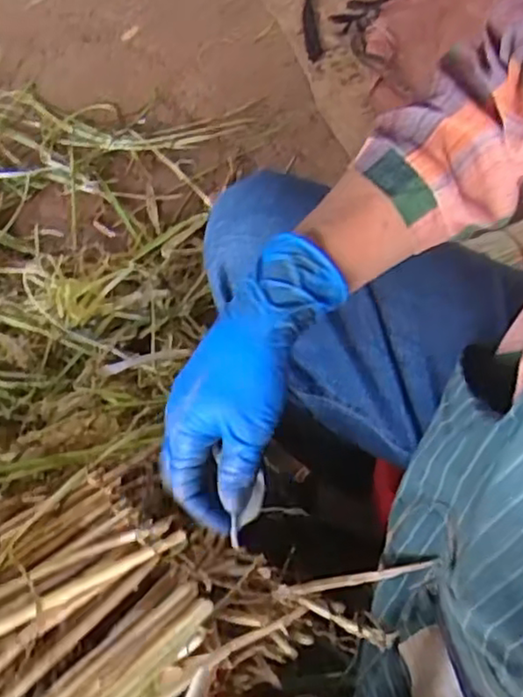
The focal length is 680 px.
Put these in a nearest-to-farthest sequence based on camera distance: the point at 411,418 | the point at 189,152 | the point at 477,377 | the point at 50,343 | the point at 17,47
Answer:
the point at 477,377 < the point at 411,418 < the point at 50,343 < the point at 189,152 < the point at 17,47

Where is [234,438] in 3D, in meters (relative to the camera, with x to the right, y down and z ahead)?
(-0.015, 0.049, 0.374)

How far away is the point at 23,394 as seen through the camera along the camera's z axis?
2.846ft

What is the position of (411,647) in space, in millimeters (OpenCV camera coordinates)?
(95, 191, 455)

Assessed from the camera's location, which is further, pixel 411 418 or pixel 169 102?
pixel 169 102

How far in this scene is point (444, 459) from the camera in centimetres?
43.2

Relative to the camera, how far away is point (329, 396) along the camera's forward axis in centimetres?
54.0

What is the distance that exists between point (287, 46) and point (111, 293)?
0.590 meters

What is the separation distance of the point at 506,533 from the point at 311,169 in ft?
2.637

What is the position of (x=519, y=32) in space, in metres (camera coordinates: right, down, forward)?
(0.132, -0.163, 0.350)

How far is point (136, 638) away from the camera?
16.29 inches

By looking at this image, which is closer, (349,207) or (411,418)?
(349,207)

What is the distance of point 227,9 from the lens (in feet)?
4.132

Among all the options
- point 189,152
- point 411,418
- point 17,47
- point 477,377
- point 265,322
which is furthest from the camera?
point 17,47

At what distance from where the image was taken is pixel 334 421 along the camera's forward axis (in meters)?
0.556

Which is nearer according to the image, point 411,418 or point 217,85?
point 411,418

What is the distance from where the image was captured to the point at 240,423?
369 mm

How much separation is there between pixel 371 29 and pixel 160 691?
3.537 feet

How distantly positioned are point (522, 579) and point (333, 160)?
0.821m

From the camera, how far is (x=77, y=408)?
2.632 feet

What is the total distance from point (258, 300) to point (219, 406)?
0.061 m

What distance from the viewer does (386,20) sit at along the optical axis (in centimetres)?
114.8

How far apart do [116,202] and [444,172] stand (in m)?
0.762
